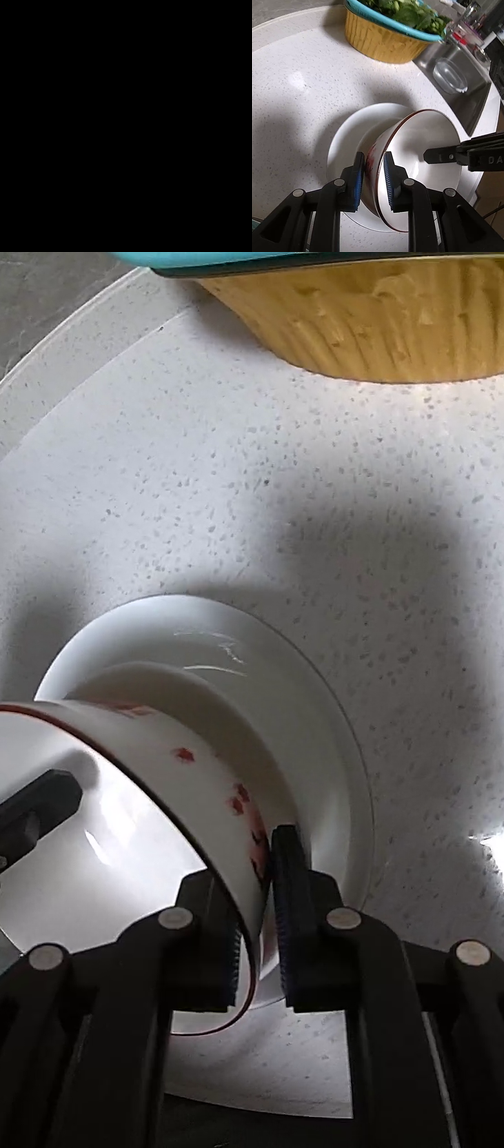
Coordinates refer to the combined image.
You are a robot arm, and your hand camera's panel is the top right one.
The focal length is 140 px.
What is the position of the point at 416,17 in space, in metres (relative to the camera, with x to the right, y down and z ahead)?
(0.087, -0.239, 0.223)

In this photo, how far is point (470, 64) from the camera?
2.540 feet

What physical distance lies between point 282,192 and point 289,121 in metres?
0.131

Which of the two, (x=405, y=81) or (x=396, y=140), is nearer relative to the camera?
(x=396, y=140)

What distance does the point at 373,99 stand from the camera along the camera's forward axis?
0.292 meters

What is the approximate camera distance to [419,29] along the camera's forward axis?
253 mm

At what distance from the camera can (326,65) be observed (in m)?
0.276

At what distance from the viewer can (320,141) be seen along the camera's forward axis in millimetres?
226

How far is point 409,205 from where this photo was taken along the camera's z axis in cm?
6.6

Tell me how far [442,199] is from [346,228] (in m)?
0.199

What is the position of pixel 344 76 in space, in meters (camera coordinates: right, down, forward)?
(-0.075, -0.112, 0.286)

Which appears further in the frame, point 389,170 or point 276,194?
point 276,194

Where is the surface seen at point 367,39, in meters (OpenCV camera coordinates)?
(-0.024, -0.212, 0.287)

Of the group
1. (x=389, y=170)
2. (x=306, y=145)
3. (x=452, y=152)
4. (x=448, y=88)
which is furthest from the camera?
(x=448, y=88)

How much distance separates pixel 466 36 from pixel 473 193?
1133mm

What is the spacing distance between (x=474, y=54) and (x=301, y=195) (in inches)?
49.27

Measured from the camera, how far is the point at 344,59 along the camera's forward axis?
0.986 feet

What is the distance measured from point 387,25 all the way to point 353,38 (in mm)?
128

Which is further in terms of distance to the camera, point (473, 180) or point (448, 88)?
point (448, 88)

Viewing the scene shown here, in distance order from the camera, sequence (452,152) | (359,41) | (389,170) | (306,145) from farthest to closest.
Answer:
1. (359,41)
2. (306,145)
3. (452,152)
4. (389,170)

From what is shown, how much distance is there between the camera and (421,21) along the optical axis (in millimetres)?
235

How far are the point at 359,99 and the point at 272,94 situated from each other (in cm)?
19.0

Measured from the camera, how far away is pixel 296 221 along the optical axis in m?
0.044
